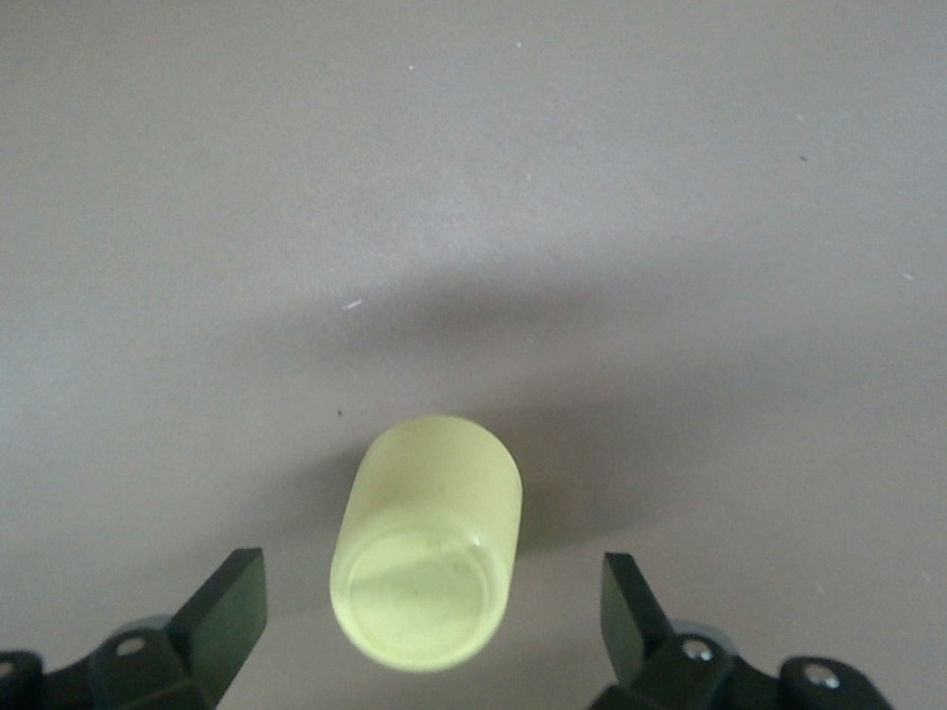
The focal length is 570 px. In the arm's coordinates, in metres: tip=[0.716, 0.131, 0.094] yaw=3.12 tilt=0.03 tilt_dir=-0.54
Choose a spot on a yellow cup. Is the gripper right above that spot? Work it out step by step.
Yellow cup: pixel (426, 543)
Spot straight below the gripper: (441, 553)
Offset right in the picture ~ -0.004 m
Offset up in the picture ~ 0.003 m
Picture right, in the arm's axes = (cos(yaw), sin(yaw)) = (cos(3.12), sin(3.12)) = (-1.000, 0.022)
Picture up, in the arm's axes = (-sin(yaw), cos(yaw)) = (-0.022, -1.000)
Move = offset right * picture right + offset up * picture up = -0.004 * (-1.000, 0.022) + 0.003 * (-0.022, -1.000) = (0.004, -0.003) m
Goal = tip + move = (0.716, 0.131) + (0.004, -0.003) = (0.720, 0.128) m
Distance to move = sqrt(0.004**2 + (-0.003)**2) = 0.005 m
Lined up (within 0.02 m)? 0.005 < 0.02, so yes
